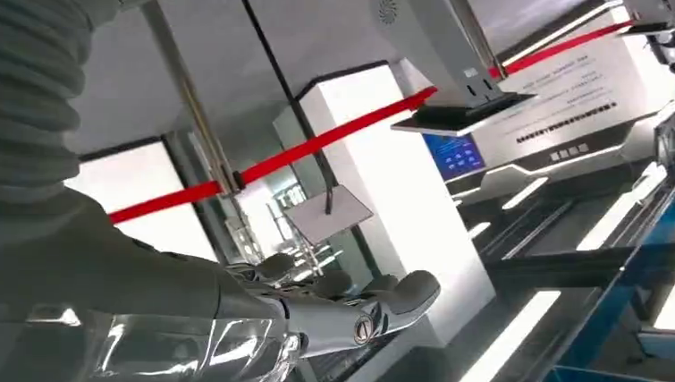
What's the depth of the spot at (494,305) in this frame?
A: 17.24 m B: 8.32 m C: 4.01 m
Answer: C
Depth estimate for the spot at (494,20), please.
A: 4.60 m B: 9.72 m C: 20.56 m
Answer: A
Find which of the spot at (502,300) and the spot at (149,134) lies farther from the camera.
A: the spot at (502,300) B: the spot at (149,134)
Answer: A
